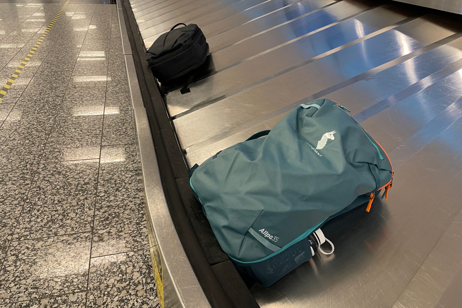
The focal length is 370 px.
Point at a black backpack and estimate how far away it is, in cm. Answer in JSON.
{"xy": [177, 53], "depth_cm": 184.9}
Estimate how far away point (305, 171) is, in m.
0.901
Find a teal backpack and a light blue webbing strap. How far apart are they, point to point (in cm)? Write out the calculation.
Teal backpack: pixel (289, 188), depth ~ 89.1 cm
Light blue webbing strap: pixel (264, 241), depth ~ 89.9 cm
Difference in the image plane ~ 14.2 cm
Depth difference = 89.9 - 89.1 = 0.8 cm
Total distance = sqrt(difference in the image plane**2 + depth difference**2) = sqrt(14.2**2 + 0.8**2) = 14.2 cm
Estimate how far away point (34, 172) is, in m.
1.653
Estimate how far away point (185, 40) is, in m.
1.866
